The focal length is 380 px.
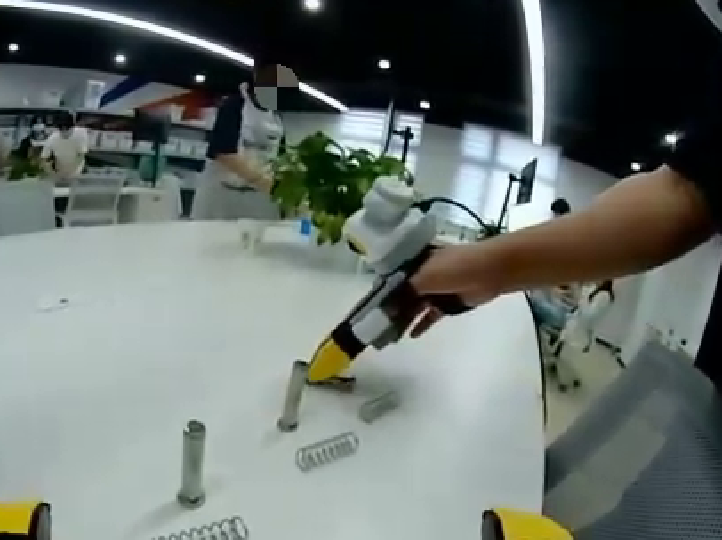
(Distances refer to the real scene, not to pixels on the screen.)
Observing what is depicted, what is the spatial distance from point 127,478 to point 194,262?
0.602m

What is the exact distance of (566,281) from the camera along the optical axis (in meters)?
0.316

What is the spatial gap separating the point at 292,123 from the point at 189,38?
91.20 inches

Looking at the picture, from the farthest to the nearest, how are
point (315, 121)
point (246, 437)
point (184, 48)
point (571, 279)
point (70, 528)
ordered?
point (315, 121), point (184, 48), point (571, 279), point (246, 437), point (70, 528)

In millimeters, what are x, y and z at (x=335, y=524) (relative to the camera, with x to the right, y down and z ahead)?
(-9, 153, 190)

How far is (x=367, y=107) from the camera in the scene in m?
5.086

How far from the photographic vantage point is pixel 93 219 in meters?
2.335

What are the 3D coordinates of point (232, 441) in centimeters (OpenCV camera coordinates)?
(-9.2, 12.4, 24.1)

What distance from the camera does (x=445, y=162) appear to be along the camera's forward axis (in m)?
4.897

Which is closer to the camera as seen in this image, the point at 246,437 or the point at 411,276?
the point at 246,437

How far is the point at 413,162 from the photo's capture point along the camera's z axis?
16.649 feet

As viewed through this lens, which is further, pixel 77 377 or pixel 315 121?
pixel 315 121

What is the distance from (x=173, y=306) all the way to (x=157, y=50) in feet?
17.116

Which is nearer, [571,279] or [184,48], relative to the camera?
[571,279]

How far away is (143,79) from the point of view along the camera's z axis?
405.1cm

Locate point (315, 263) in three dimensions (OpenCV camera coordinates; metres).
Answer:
(-0.112, -0.016, 0.936)

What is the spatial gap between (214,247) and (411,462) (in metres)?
0.776

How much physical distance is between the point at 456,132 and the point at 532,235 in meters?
4.978

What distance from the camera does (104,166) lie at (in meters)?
3.817

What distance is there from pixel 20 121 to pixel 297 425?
481.5 cm

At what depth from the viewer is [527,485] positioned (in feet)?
0.880

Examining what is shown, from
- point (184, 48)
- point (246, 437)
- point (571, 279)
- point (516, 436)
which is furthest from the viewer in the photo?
point (184, 48)

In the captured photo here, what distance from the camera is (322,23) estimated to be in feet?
11.658
